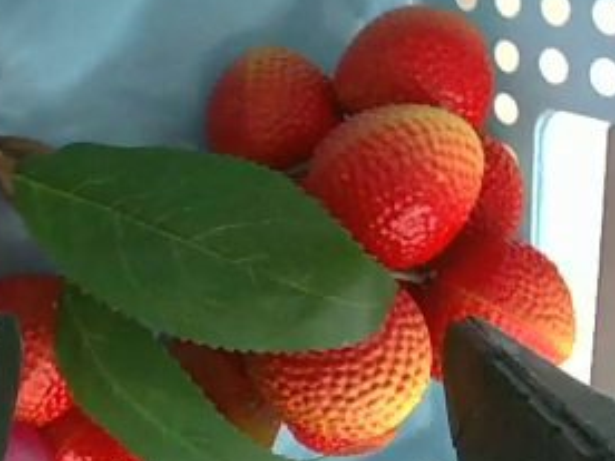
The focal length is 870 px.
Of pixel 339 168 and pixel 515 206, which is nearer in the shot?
pixel 339 168

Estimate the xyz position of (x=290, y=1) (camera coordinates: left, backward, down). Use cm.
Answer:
(0.5, -23.9, -6.3)

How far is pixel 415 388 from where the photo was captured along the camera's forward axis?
0.185 meters

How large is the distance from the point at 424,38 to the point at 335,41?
1.94 inches

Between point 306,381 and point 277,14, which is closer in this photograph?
point 306,381

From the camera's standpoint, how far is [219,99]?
8.69 inches

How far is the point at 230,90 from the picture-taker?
0.217 m

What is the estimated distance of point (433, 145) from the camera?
0.186 m

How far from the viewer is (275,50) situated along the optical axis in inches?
8.79

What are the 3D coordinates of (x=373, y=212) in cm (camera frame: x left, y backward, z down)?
(-1.3, -18.5, -0.4)

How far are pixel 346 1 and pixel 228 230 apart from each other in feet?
0.356

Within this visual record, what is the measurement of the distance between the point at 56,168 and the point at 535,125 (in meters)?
0.127

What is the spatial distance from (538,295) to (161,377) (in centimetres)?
8.6

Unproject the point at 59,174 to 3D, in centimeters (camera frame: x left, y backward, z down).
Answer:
(5.2, -17.8, -1.2)

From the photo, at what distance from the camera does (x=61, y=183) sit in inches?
6.94

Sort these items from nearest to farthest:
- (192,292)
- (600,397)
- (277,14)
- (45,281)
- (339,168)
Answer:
(600,397), (192,292), (339,168), (45,281), (277,14)

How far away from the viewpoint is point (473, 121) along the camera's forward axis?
0.698ft

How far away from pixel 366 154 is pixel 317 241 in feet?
0.099

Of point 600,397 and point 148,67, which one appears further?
point 148,67

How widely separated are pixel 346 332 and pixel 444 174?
0.141 ft

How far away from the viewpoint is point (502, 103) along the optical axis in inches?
9.57

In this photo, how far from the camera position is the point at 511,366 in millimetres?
121

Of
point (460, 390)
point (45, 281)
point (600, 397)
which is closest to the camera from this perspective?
point (600, 397)
